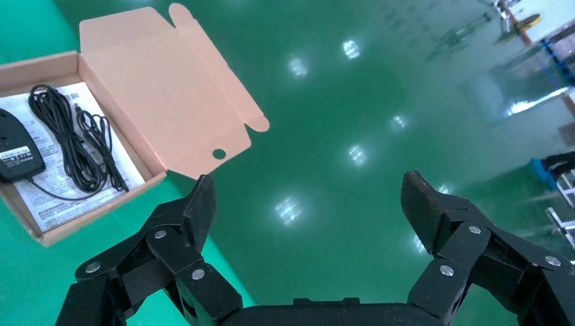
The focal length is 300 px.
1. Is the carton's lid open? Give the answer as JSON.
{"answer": "yes"}
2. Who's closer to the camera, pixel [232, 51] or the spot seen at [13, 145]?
the spot seen at [13, 145]
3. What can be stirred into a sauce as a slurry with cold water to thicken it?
Cornstarch
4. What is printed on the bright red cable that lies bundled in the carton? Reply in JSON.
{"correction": "The bundled cable is black, not red, and no printing can be made out on it."}
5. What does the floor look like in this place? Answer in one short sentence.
The floor is shiny and green, with lights reflecting off it.
